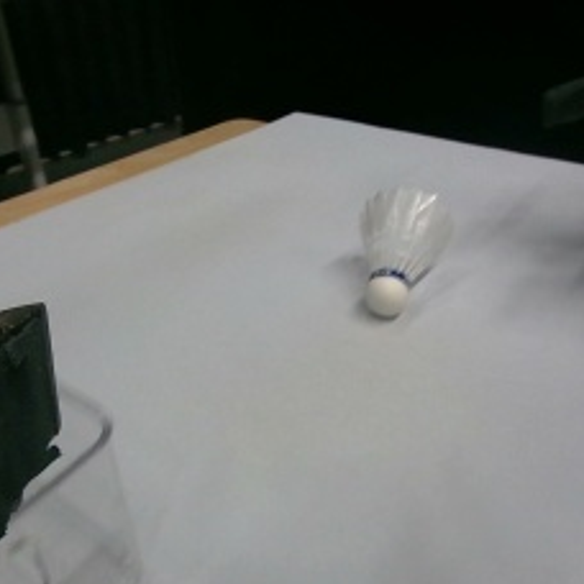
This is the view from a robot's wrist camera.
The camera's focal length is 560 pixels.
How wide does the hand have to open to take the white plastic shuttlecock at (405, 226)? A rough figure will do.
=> That'd be about 5 centimeters.
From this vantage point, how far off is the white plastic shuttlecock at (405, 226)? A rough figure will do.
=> 35 centimeters.
